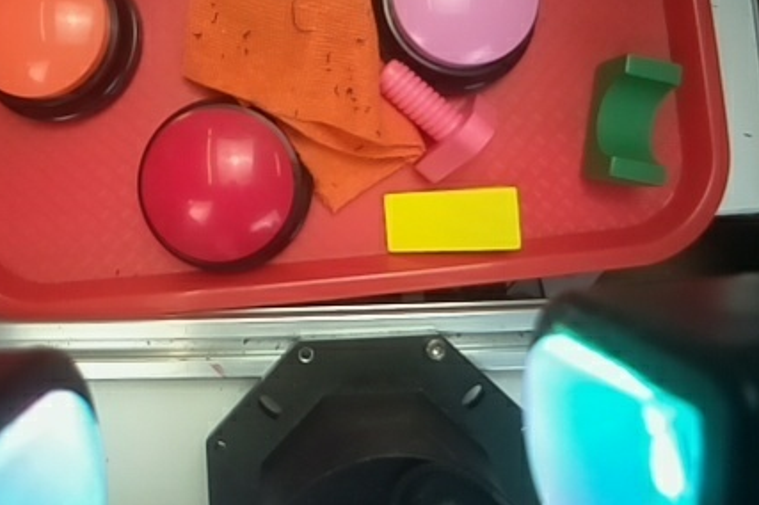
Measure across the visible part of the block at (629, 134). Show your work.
Real size: about 6.3 cm
Edges: (622, 183), (642, 57)
Apparent size = sqrt((642 - 622)^2 + (183 - 57)^2) = 128 px
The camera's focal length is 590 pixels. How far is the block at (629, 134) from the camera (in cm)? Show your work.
Distance from the camera = focal length * real size / apparent size = 590 * 6.3 / 128 = 29.0 cm
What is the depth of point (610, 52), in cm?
30.8
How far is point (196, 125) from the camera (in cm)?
26.4
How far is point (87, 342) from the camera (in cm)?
28.6
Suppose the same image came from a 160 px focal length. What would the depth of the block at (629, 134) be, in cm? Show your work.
Distance from the camera = focal length * real size / apparent size = 160 * 6.3 / 128 = 7.9 cm
